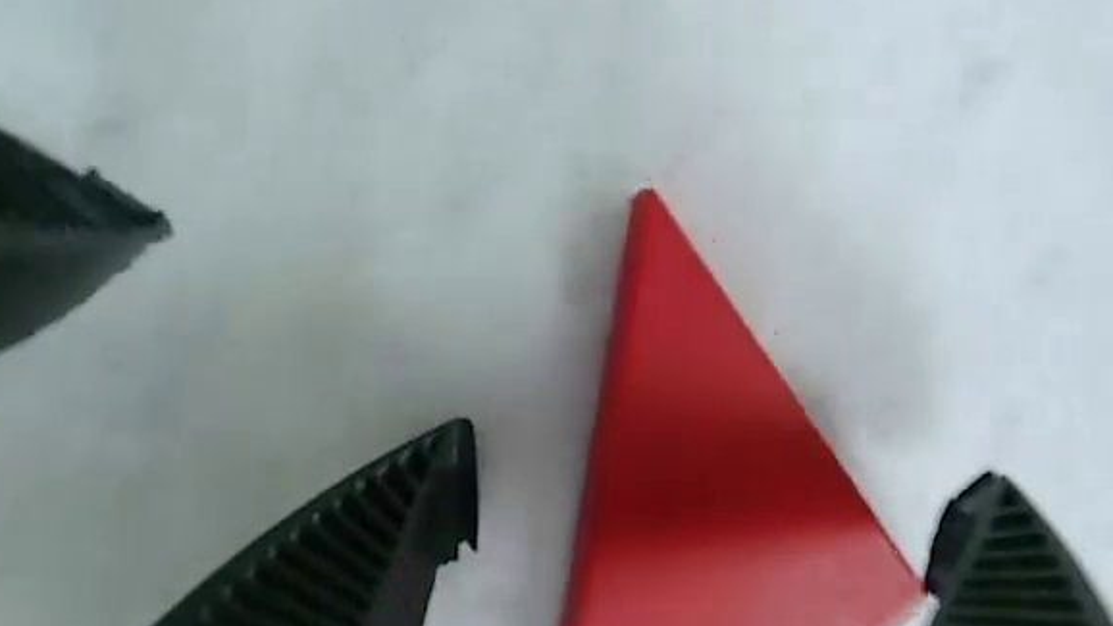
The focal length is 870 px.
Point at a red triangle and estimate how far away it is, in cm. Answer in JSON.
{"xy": [699, 582], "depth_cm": 14.2}
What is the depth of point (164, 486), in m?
0.133
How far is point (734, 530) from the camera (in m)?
0.142
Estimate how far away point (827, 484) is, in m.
0.144
